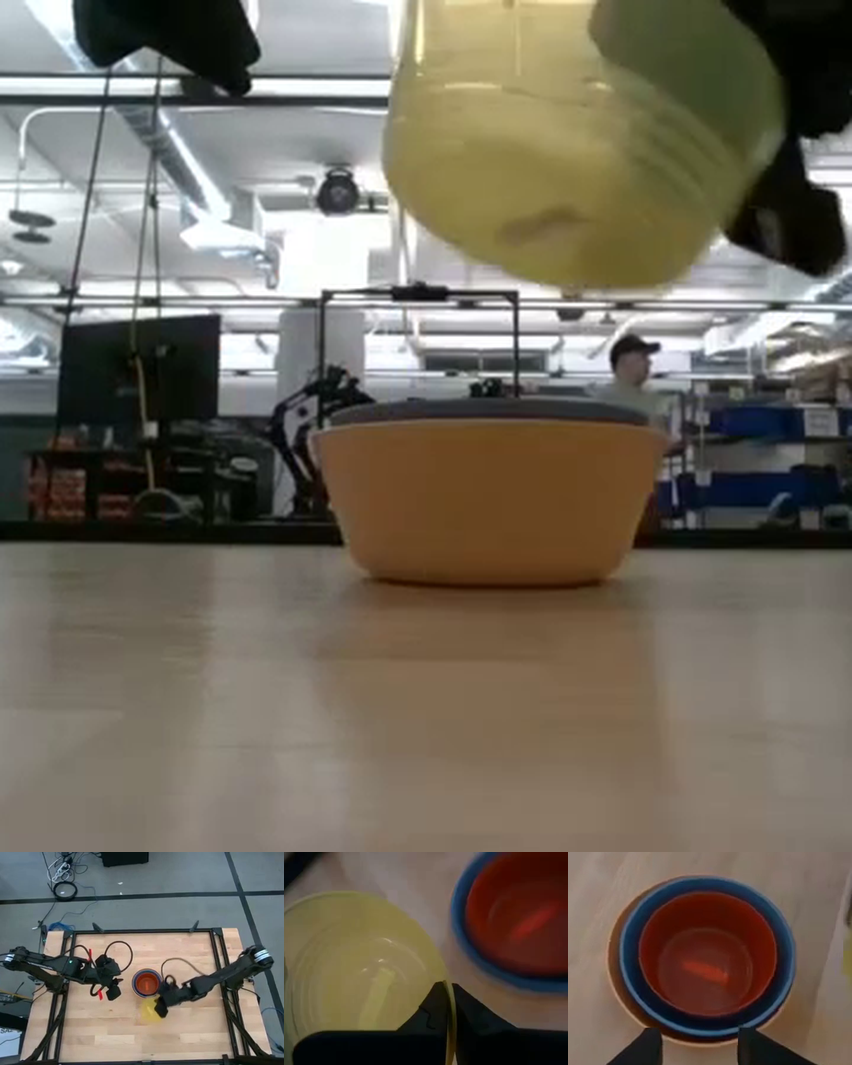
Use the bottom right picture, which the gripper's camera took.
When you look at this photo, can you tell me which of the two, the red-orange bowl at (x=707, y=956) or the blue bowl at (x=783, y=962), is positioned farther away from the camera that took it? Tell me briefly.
The red-orange bowl, I'd say.
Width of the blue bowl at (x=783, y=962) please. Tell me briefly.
Maybe 161 mm.
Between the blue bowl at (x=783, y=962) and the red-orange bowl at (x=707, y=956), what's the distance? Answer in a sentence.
My estimate is 87 mm.
